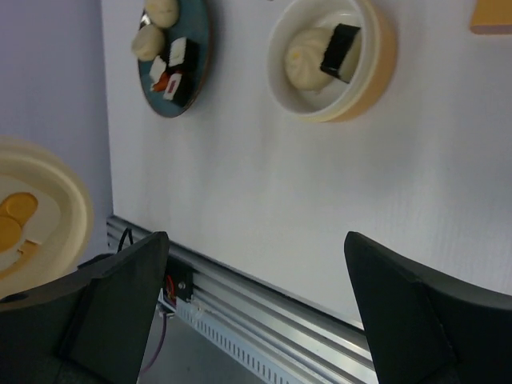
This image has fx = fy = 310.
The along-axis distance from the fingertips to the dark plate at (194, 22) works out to 16in.
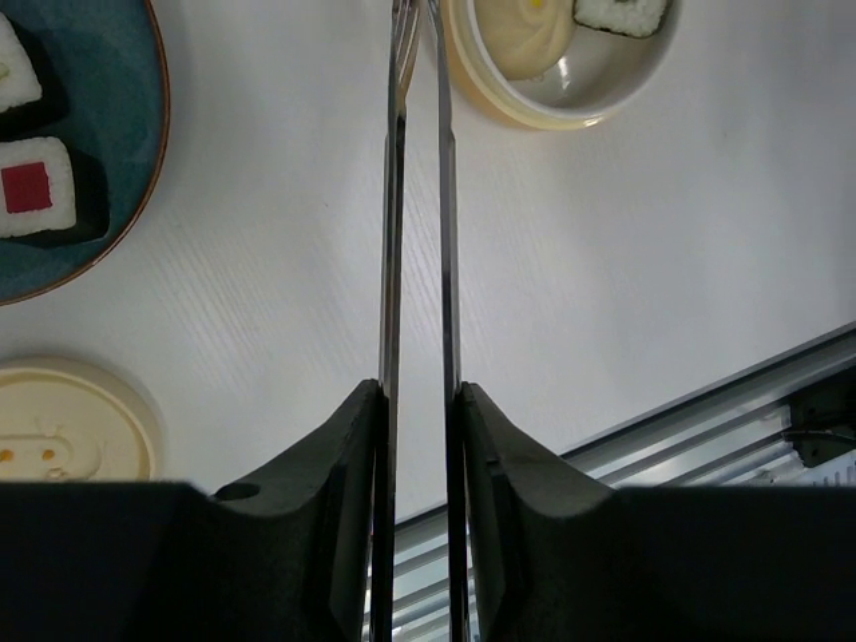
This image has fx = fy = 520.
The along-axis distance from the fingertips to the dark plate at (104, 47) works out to 7in.
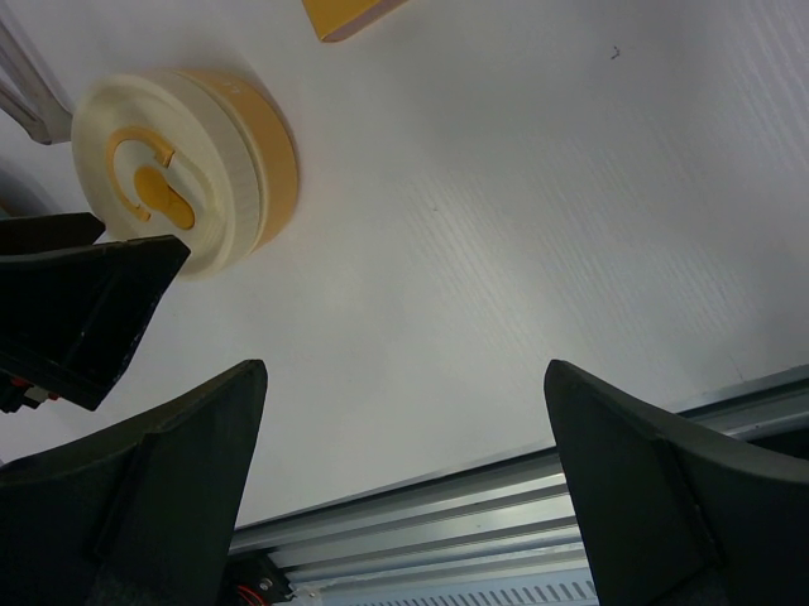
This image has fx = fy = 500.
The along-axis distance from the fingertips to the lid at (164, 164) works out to 6in.
